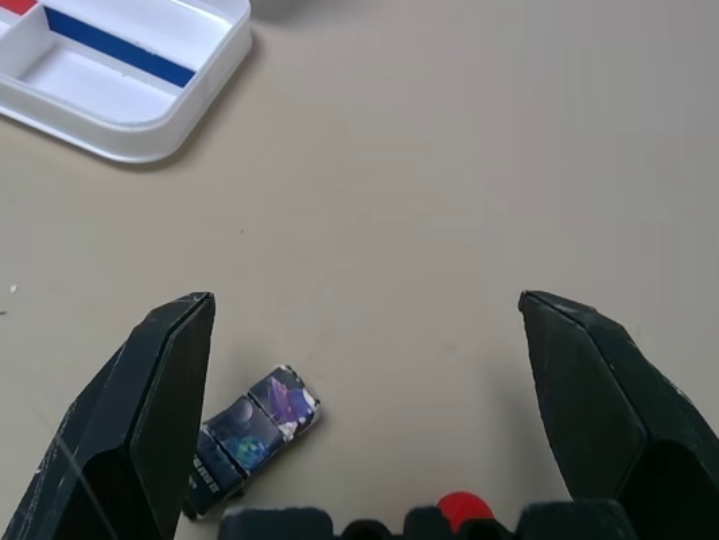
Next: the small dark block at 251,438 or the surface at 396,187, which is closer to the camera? The small dark block at 251,438.
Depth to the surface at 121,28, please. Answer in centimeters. 19.7 centimetres.
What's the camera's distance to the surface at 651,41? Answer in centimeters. 28.4 centimetres.
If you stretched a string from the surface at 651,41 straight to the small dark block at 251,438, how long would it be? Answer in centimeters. 28.4 centimetres.
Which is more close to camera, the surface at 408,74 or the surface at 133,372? The surface at 133,372.
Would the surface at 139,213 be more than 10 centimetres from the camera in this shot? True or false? True.
